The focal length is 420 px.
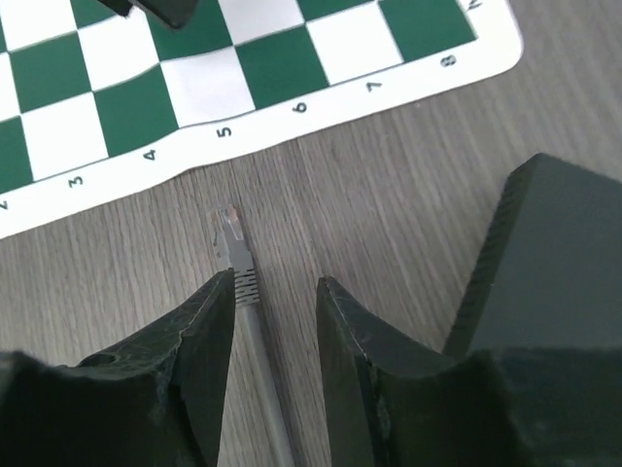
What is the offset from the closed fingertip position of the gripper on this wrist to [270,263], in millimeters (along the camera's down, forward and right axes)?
(-4, 35, -3)

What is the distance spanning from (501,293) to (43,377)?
0.153 meters

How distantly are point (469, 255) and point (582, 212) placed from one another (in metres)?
0.043

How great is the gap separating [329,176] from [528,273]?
8.8 centimetres

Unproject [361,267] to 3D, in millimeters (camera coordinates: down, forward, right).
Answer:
(15, 184, 21)

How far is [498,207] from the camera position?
0.189m

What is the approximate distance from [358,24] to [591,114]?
0.116 metres

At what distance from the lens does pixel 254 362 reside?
6.86 inches

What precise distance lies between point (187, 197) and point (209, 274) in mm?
38

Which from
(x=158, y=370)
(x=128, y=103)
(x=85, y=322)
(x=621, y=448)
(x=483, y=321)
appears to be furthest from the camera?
(x=128, y=103)

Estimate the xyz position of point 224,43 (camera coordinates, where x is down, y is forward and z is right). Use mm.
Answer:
(-94, 204, -43)

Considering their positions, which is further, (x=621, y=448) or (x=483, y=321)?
(x=483, y=321)

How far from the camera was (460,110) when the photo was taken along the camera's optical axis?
0.657 ft

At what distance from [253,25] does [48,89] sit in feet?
0.349

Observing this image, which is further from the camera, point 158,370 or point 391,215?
point 391,215

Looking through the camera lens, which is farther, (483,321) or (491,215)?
(491,215)

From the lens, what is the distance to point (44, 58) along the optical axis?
0.660 ft

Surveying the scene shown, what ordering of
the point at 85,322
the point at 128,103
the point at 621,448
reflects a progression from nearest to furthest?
the point at 621,448, the point at 85,322, the point at 128,103

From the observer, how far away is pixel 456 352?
0.529 feet

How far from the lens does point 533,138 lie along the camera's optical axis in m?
0.198

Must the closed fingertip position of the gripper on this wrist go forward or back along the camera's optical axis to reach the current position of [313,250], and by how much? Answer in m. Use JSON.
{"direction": "forward", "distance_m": 0.036}

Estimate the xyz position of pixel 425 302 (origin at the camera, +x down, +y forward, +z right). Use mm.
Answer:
(29, 181, 48)

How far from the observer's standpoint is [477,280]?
0.174 m

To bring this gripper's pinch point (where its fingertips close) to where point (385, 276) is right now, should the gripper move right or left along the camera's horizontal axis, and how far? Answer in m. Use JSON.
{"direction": "right", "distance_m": 0.046}

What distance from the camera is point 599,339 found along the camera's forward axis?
0.155 m

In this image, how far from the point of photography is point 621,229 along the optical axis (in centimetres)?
16.3

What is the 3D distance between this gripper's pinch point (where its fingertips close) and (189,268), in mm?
52
